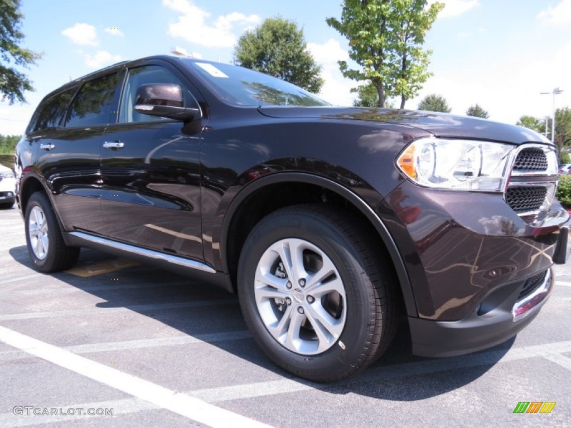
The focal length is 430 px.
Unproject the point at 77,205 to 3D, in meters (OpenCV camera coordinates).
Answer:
(-1.69, -0.07, 3.48)

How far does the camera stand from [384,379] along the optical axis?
215cm

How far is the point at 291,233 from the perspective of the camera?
2033 mm

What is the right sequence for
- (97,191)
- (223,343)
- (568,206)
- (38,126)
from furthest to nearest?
(568,206)
(38,126)
(97,191)
(223,343)

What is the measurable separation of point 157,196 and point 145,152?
1.01 ft

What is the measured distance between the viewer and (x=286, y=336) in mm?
2145

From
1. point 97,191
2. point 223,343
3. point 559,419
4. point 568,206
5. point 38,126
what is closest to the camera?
point 559,419

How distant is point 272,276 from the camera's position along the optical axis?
2.17 metres

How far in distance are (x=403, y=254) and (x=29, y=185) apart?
3.98m

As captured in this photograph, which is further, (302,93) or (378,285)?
(302,93)

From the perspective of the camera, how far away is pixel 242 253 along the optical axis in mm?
2252

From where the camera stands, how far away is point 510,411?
6.17 ft

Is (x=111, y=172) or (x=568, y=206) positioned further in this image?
(x=568, y=206)

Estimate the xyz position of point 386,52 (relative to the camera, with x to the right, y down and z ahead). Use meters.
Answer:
(3.30, -5.29, 13.99)

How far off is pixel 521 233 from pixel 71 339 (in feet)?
8.45

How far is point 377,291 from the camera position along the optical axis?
1823 millimetres

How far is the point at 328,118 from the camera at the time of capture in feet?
6.61

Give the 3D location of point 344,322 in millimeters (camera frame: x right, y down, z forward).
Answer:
(264, 482, 1898)

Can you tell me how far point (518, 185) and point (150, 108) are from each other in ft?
6.35

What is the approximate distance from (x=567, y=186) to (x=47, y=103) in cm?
898

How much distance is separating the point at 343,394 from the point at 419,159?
1.14 meters

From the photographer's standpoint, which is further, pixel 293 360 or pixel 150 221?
pixel 150 221

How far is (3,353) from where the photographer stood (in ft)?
8.12
